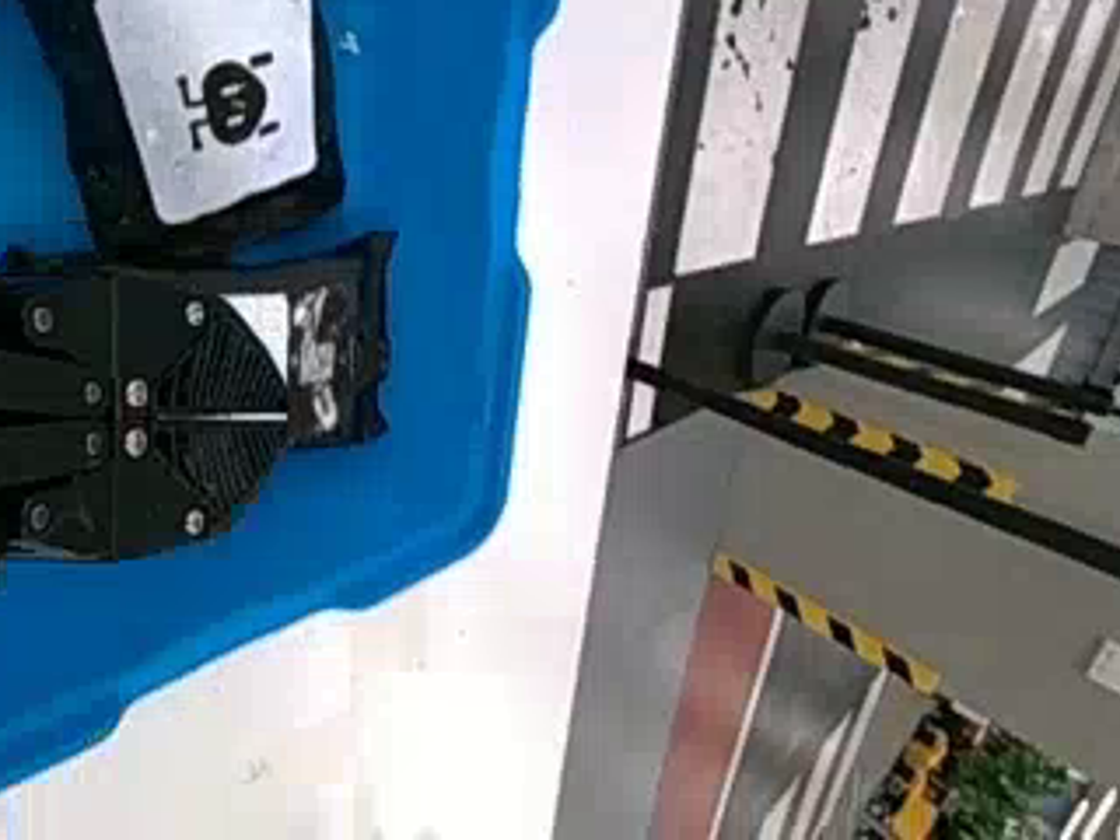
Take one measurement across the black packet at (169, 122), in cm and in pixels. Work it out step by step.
Actual size: about 7.6 cm
Endpoints: (69, 134), (334, 104)
Apparent size = sqrt((334 - 69)^2 + (134 - 104)^2) = 267 px
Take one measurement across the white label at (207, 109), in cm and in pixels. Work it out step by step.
Actual size: about 5.3 cm
Endpoints: (127, 112), (312, 107)
Apparent size = sqrt((312 - 127)^2 + (112 - 107)^2) = 185 px
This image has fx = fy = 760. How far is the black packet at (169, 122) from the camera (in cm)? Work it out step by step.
Distance = focal length * actual size / apparent size = 760 * 7.6 / 267 = 21.6 cm
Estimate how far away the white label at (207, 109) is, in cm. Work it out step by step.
Distance = focal length * actual size / apparent size = 760 * 5.3 / 185 = 21.8 cm
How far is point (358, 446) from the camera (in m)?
0.316
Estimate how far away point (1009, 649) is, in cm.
210.1
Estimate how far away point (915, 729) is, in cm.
965.5
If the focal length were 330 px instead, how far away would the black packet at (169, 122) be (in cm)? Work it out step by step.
Distance = focal length * actual size / apparent size = 330 * 7.6 / 267 = 9.4 cm
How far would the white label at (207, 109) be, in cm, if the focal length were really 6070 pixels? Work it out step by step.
Distance = focal length * actual size / apparent size = 6070 * 5.3 / 185 = 173.9 cm
